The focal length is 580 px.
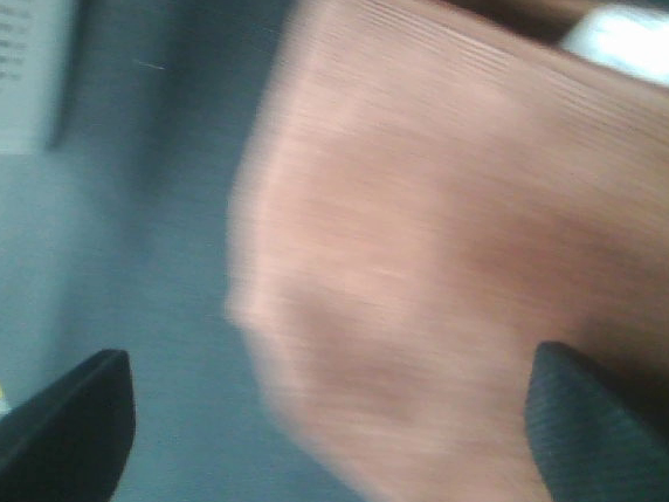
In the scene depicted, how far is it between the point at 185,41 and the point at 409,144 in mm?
143

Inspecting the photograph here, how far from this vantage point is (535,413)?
0.118 meters

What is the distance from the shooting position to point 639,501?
0.278 feet

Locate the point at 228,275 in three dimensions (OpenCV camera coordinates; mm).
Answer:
(-44, 10, 244)

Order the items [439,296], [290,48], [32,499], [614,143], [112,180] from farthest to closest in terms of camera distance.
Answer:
[112,180], [290,48], [439,296], [614,143], [32,499]

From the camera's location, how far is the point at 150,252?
0.952 ft

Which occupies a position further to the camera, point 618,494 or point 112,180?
point 112,180

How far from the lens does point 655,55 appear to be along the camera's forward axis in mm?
125

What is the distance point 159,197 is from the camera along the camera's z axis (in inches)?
11.04

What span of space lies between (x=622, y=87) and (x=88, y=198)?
29.4 centimetres

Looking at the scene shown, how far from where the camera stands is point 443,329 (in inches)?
6.57

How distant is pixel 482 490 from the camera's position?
16.4cm

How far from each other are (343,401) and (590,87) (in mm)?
123

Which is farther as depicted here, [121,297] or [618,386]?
[121,297]

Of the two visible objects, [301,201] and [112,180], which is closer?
[301,201]

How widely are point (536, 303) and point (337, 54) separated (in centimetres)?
9.2

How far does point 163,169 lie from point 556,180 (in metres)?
0.193

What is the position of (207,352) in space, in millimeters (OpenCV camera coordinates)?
(-56, 45, 258)

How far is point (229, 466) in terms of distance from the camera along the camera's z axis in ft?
0.826

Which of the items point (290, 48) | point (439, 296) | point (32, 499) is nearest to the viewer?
point (32, 499)

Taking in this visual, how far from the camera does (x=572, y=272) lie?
0.137 meters

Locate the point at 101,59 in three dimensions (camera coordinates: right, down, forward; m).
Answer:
(-0.126, -0.103, 0.314)
